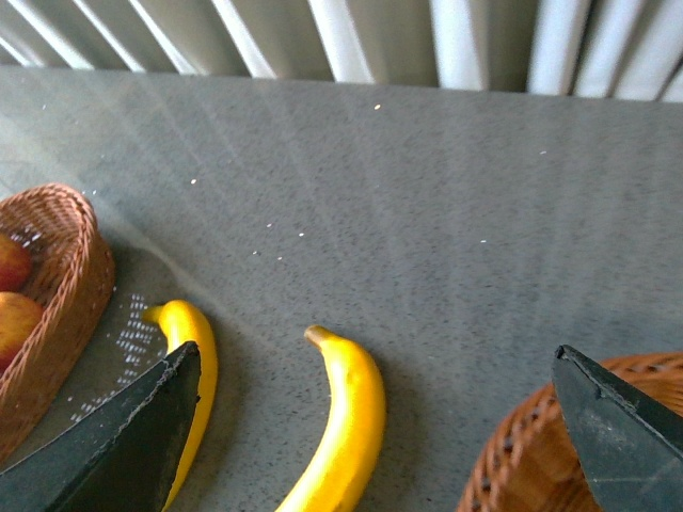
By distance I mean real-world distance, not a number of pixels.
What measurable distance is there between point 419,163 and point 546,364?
226mm

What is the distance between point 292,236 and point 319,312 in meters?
0.091

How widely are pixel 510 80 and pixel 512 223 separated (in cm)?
19.6

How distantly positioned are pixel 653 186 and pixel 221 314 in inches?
15.49

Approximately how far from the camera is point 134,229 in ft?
1.607

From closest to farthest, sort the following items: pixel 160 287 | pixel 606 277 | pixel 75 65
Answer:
pixel 606 277, pixel 160 287, pixel 75 65

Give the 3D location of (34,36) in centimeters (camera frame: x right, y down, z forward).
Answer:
(-52.1, -38.1, 71.6)

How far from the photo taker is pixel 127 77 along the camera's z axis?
2.236ft

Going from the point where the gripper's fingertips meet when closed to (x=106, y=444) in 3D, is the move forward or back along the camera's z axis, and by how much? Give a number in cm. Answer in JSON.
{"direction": "back", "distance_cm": 3.5}

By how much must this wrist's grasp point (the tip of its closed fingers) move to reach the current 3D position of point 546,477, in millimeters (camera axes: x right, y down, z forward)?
(112, 104, 145)

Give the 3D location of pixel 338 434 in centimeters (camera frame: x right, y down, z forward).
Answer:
(-0.2, 11.5, 28.0)

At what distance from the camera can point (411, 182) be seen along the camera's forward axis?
0.421 m

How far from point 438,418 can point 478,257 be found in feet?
0.450

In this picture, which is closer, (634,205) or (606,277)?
(606,277)

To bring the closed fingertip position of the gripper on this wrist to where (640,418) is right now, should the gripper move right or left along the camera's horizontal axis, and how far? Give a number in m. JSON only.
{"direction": "right", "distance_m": 0.044}

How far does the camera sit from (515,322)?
0.322m

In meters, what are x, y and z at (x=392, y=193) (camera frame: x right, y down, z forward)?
(0.050, -0.066, 0.421)

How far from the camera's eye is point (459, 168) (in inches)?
16.34

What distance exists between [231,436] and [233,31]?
0.470 metres

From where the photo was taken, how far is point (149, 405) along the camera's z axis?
7.5 centimetres

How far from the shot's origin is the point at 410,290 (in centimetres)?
36.1

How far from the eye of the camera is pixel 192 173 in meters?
0.516

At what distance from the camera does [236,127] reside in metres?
0.539

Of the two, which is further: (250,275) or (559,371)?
(250,275)

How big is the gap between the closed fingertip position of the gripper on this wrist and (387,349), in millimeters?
246

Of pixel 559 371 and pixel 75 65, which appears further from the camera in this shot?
pixel 75 65

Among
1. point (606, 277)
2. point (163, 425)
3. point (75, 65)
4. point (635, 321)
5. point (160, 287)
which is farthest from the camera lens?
point (75, 65)
